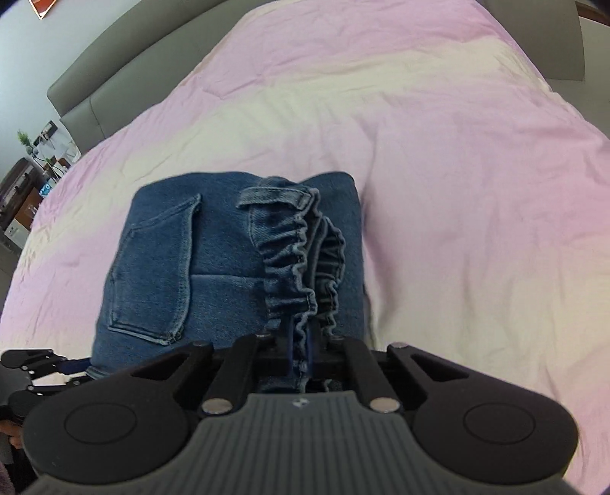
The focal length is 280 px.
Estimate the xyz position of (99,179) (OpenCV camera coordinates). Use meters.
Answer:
(-0.621, -0.234, 0.677)

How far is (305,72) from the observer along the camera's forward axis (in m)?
0.477

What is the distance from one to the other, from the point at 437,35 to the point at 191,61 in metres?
0.871

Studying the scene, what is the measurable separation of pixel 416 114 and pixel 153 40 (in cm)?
114.0

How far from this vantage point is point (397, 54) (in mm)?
412

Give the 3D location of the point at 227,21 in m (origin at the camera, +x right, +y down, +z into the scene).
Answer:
(-0.274, -0.838, 0.733)

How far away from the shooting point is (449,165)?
0.255 m

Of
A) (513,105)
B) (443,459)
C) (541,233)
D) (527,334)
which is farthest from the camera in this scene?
(513,105)

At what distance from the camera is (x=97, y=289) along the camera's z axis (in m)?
0.383

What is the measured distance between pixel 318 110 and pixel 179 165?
10.69 inches

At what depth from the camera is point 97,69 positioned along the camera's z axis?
852 mm

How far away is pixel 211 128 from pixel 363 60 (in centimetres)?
32.2

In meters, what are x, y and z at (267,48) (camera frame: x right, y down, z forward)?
(-0.091, -0.515, 0.564)

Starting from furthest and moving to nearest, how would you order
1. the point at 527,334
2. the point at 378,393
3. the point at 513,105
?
the point at 513,105 > the point at 527,334 > the point at 378,393

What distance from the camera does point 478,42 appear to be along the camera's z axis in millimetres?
356

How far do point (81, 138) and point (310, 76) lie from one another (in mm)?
1416

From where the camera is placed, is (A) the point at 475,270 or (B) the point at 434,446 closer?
(B) the point at 434,446

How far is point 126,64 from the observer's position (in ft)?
2.793

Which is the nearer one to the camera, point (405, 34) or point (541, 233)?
point (541, 233)

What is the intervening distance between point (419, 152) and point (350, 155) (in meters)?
0.082

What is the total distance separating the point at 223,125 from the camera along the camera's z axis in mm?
493

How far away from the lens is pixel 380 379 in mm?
68

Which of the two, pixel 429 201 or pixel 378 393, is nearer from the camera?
pixel 378 393
